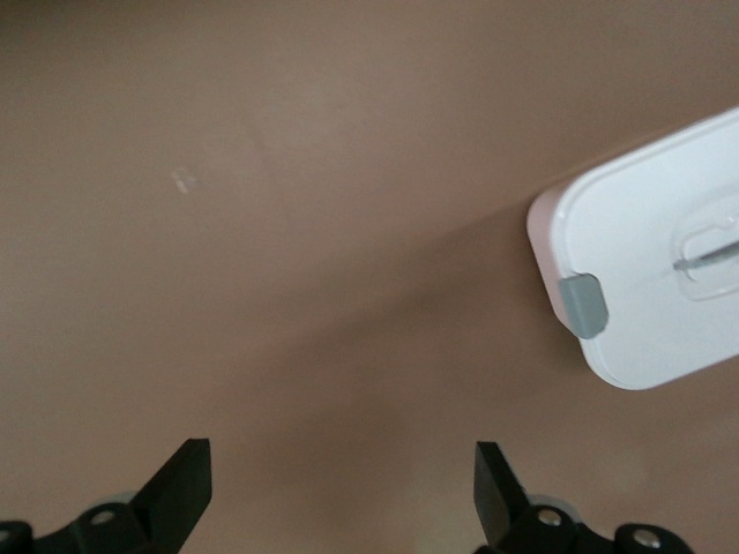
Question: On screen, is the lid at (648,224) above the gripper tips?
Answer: yes

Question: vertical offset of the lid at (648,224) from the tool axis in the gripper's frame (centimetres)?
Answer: up by 9.4 centimetres

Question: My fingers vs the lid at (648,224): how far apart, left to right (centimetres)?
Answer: right by 27.4 centimetres

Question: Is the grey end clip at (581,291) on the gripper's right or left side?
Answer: right

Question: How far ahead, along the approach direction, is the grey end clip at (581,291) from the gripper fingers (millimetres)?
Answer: 273 millimetres

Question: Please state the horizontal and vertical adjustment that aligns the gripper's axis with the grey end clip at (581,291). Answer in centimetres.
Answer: right by 21.2 centimetres; up by 2.9 centimetres

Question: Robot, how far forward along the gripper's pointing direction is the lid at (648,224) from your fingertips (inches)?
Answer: 10.7 inches

